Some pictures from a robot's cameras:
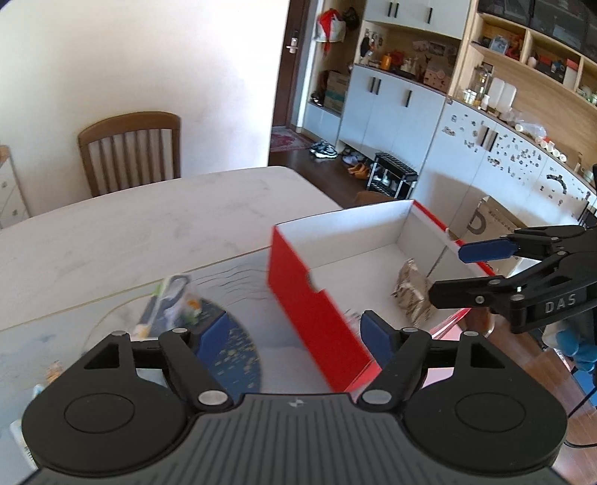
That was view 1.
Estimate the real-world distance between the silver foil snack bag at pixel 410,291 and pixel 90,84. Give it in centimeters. Approx. 125.5 cm.
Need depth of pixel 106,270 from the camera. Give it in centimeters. Approx. 38.4 cm.
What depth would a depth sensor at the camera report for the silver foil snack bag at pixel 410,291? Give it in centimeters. Approx. 39.0 cm.
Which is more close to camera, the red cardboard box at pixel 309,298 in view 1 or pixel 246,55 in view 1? The red cardboard box at pixel 309,298 in view 1.
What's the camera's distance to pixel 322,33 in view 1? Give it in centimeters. Approx. 227.0 cm.
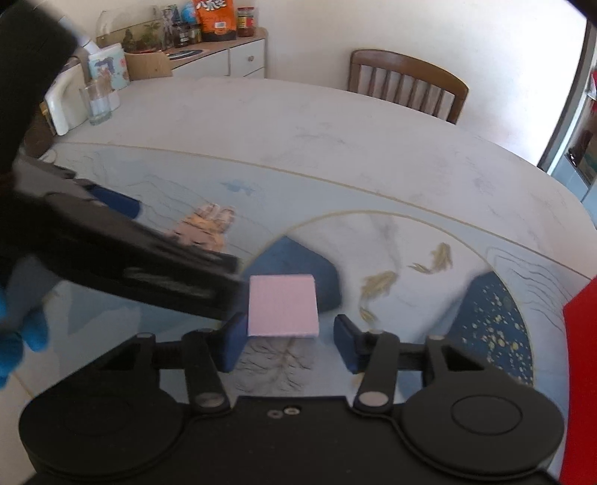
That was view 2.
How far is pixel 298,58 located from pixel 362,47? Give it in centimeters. Approx. 27.2 cm.
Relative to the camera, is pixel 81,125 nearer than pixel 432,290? No.
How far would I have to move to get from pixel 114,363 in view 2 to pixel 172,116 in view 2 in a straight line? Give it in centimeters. Approx. 41.2 cm.
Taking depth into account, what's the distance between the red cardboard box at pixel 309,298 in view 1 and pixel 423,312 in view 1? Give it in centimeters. Approx. 20.4 cm.
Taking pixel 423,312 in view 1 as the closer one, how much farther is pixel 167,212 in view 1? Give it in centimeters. Approx. 11.9 cm.
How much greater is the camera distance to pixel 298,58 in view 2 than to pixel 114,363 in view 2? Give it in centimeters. Approx. 87.5 cm.
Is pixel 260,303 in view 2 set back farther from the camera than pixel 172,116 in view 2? No.
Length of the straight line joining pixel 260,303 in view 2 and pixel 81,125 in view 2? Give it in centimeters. Approx. 53.6 cm.
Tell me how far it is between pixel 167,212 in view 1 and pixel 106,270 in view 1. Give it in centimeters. Approx. 17.8 cm.
